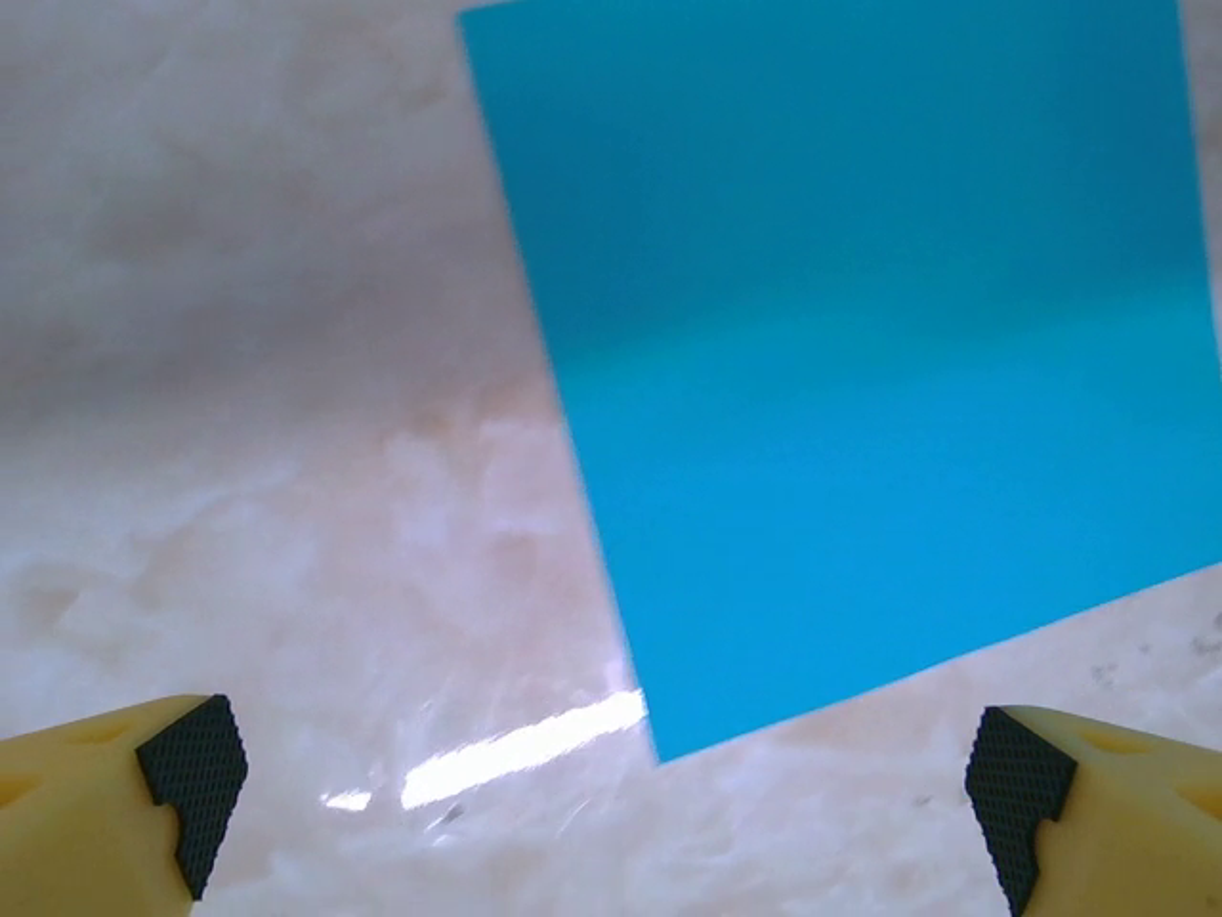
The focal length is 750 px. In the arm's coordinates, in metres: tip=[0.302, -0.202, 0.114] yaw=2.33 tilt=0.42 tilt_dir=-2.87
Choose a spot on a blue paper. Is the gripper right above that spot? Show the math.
Blue paper: pixel (863, 256)
Spot straight below the gripper: (524, 565)
Gap right in the image ≈ 0.090 m
Gap up in the image ≈ 0.080 m
Image right, in the arm's axes = (cos(yaw), sin(yaw)) = (cos(2.33), sin(2.33)) = (-0.688, 0.725)
Image up, in the arm's axes = (-sin(yaw), cos(yaw)) = (-0.725, -0.688)
Move = gap right × image right + gap up × image up = 0.090 × (-0.688, 0.725) + 0.080 × (-0.725, -0.688) = (-0.120, 0.010) m
New position = tip + move = (0.302, -0.202) + (-0.120, 0.010) = (0.182, -0.192) m
Distance to move = √((-0.120)² + 0.010²) = 0.120 m
Lined up (within 0.02 m)? 0.120 ≥ 0.02, so no
